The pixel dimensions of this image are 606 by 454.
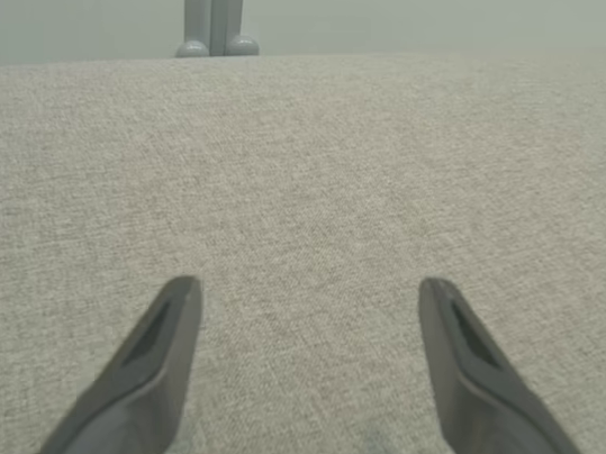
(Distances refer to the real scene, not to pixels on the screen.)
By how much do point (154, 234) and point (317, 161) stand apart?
74 mm

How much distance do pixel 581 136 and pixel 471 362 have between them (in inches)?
8.93

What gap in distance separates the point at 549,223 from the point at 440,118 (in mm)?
80

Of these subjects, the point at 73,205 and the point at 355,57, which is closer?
the point at 73,205

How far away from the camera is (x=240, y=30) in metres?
0.628

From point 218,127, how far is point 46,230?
3.35 inches

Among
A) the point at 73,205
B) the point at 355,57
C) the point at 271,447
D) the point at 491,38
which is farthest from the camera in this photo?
the point at 491,38

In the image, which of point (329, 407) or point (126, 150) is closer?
point (329, 407)

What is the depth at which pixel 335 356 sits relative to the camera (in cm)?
14.0

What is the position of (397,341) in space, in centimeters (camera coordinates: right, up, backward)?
(2.6, -3.1, -14.7)

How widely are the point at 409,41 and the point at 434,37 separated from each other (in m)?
0.046

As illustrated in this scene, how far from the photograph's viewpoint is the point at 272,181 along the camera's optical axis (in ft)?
0.639

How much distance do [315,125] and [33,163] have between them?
0.110 metres

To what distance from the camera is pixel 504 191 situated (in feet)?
0.713

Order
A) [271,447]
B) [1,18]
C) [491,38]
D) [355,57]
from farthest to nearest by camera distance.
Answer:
[491,38] → [1,18] → [355,57] → [271,447]

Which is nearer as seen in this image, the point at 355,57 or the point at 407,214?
the point at 407,214

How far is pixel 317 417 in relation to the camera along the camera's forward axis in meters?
0.126

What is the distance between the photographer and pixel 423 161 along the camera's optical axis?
0.225 meters

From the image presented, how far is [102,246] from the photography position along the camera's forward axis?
0.156 meters

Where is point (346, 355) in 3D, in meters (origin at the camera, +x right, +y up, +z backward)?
(0.012, -0.033, -0.141)

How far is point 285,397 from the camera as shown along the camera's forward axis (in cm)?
12.8

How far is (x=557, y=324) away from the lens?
6.43 inches

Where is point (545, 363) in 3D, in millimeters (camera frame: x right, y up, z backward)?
(67, -38, -150)
